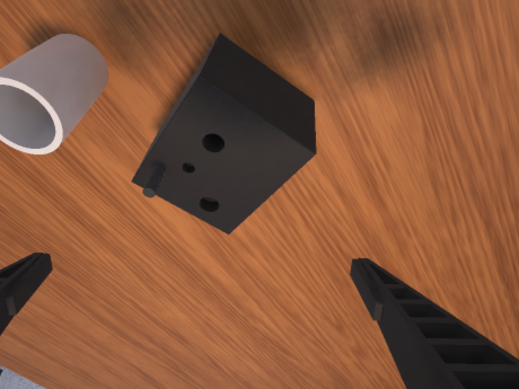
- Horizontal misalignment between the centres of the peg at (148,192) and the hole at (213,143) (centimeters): 3.7 centimetres
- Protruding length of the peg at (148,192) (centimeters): 2.2 centimetres
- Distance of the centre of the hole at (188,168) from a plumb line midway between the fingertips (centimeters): 3.5 centimetres
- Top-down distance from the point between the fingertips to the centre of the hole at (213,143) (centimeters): 1.2 centimetres
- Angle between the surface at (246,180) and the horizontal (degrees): 0°
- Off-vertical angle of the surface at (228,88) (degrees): 1°
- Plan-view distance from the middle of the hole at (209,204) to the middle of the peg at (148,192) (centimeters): 3.8 centimetres
